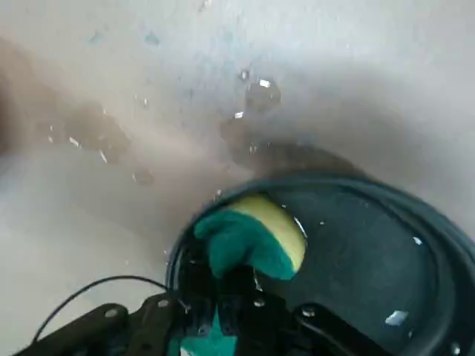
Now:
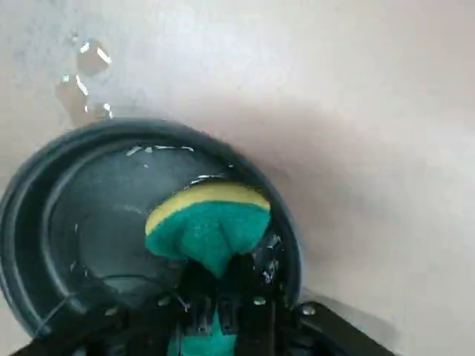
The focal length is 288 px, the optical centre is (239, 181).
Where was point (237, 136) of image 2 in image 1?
[415, 179]
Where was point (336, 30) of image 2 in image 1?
out of view
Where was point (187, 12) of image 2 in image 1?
[377, 44]
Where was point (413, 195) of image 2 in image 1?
out of view
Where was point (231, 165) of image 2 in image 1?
moved
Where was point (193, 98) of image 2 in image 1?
[370, 137]
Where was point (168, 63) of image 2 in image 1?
[347, 100]
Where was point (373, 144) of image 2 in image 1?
out of view
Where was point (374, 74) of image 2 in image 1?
out of view
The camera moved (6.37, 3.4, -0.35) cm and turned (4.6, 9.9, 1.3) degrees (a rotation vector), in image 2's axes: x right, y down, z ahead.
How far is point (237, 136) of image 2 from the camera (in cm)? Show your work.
Match in image 1: (415, 179)
Lens distortion: small
Corrected for the turn = (415, 179) rotated by (-4.6, -9.9, -1.3) degrees = (353, 198)
Shift in x = 353 − 237 = 116 px
Pixels from centre = 353 − 239 = 114 px
Depth = (focal length × move right − pixels from centre × move ahead) / shift = (288 × 6.37 − 114 × (-0.35)) / 116 = (1834.56 − (-39.9)) / 116 = 1874.46 / 116 = 16.2 cm
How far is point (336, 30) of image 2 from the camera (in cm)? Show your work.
Match in image 1: out of view, so can't triangulate
Estimated depth ≈ 14.3 cm
